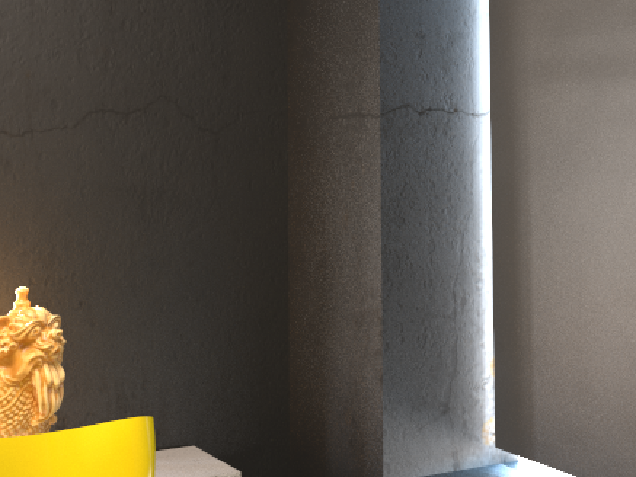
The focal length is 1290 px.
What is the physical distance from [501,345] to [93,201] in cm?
150

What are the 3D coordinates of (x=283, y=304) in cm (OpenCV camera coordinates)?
(-13, 24, 495)

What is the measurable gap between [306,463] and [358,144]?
4.06 feet

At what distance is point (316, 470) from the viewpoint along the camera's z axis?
4821 millimetres

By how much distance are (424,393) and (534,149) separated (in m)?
0.91

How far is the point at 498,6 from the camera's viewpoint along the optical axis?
4.39 metres

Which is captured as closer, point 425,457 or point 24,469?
point 24,469

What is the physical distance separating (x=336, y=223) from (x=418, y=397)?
0.66 m

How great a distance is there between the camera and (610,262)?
3.97m

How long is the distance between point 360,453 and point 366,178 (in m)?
0.93

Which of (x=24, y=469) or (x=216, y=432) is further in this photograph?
(x=216, y=432)

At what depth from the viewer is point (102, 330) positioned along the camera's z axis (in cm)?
462

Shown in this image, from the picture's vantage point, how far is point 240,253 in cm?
485

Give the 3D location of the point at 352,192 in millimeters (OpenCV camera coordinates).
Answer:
(121, -160, 4488)

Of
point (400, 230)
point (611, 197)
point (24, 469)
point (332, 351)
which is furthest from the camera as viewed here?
point (332, 351)

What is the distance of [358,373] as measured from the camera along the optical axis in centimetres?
451

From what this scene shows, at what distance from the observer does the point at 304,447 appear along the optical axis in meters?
4.89

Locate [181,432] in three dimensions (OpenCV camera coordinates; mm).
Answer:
(-492, 689, 4793)

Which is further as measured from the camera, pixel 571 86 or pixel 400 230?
pixel 400 230

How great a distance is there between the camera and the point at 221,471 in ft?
14.6

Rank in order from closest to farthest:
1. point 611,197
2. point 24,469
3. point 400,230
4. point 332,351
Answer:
point 24,469, point 611,197, point 400,230, point 332,351

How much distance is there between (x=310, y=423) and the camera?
485 cm

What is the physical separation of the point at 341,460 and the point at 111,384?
848 millimetres
